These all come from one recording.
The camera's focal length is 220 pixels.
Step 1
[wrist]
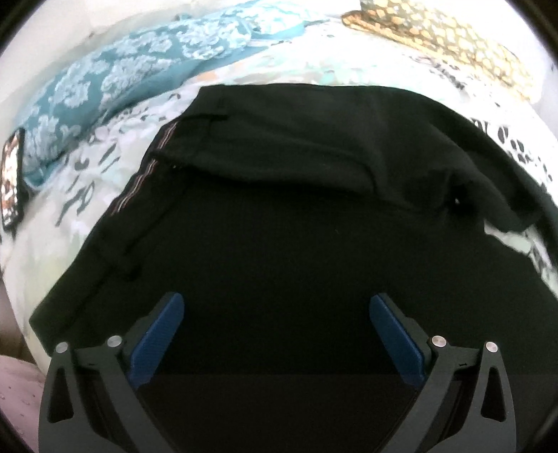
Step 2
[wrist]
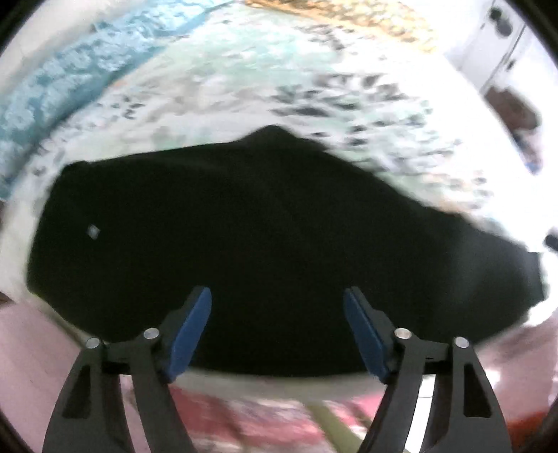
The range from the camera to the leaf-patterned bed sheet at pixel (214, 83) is 34.3 cm.
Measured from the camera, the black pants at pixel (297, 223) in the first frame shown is 12.7 cm away.
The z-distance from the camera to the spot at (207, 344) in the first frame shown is 9.2 cm.
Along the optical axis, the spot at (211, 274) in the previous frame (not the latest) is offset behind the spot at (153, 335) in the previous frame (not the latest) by 4.3 cm.
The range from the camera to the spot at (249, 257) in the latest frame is 19.0 cm.
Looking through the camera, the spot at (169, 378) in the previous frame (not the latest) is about 8.0 cm away.
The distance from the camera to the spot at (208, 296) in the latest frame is 10.8 cm.
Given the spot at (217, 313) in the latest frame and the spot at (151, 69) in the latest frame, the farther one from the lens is the spot at (151, 69) in the latest frame.
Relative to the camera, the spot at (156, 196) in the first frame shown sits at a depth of 14.8 cm.
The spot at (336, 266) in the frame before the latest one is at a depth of 11.1 cm.
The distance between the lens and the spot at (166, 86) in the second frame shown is 32.7 cm.
